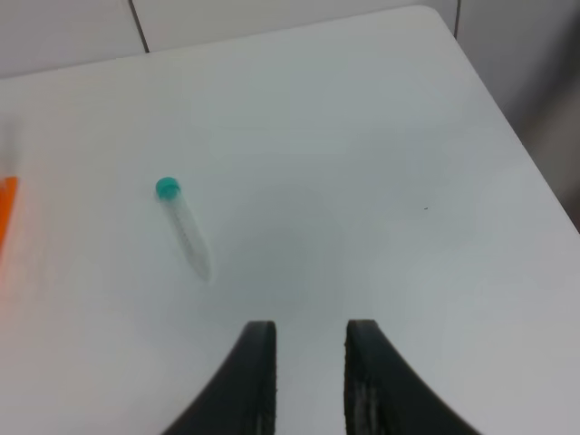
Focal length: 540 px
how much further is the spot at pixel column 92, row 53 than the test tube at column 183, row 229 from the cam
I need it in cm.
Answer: 18.7
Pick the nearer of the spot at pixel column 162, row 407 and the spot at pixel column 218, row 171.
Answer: spot at pixel column 162, row 407
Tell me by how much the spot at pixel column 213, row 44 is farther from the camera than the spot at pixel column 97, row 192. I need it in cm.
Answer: 14.9
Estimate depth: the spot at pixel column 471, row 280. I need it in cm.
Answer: 41.0
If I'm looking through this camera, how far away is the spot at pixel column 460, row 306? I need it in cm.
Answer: 39.6
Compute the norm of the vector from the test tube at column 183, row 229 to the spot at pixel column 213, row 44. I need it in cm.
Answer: 28.8
